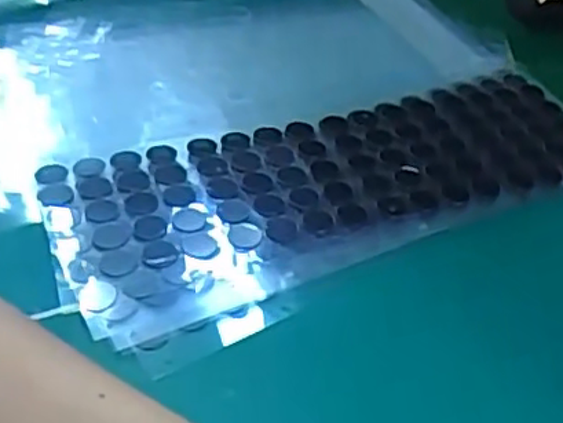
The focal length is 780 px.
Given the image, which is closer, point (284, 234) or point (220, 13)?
point (284, 234)

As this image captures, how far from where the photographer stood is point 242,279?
14.25 inches

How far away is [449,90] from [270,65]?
11.4 centimetres

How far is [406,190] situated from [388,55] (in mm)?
126

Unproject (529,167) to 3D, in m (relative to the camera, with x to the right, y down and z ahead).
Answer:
(0.140, -0.025, 0.432)

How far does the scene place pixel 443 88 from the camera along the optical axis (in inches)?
18.94

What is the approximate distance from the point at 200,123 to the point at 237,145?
35 mm

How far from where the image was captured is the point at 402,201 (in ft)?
1.33

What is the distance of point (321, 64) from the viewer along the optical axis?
0.50m

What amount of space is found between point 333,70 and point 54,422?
294 mm

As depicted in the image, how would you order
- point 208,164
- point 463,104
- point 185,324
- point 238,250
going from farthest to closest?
point 463,104 > point 208,164 > point 238,250 > point 185,324

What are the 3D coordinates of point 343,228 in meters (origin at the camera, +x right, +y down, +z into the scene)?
(0.032, 0.008, 0.390)

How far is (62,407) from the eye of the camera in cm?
26.2

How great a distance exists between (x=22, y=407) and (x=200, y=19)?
13.74 inches

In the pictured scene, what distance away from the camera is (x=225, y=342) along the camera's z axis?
342mm

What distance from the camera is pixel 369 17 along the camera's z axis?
0.55 meters

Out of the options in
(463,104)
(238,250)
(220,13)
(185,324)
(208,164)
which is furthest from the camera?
(220,13)

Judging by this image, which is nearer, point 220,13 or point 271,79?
point 271,79

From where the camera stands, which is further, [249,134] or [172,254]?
[249,134]

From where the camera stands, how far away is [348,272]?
375mm

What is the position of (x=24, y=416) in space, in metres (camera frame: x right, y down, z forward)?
(-0.087, 0.070, 0.269)

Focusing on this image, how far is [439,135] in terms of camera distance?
1.458 feet

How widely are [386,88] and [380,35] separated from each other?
64 millimetres
